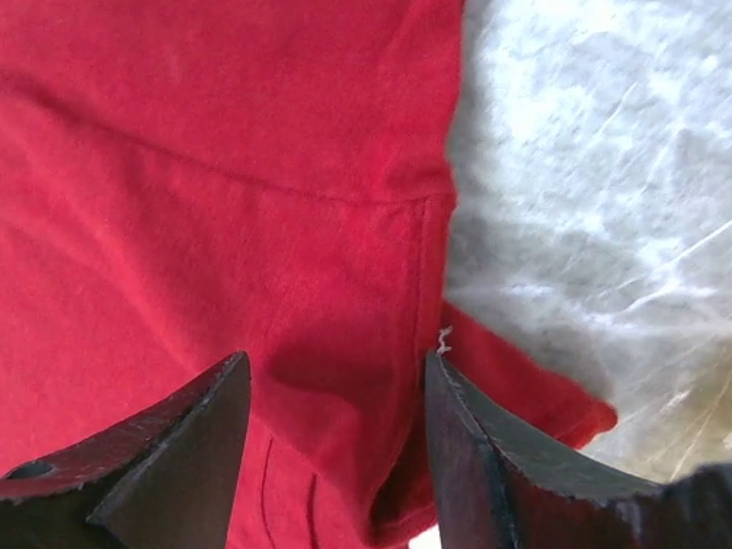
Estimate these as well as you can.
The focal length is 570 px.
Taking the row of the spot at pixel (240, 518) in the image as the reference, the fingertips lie above it.
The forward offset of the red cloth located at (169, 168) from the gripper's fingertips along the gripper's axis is 0.06 metres.
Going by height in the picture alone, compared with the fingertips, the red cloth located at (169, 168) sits higher.
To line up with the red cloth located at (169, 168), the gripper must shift left.
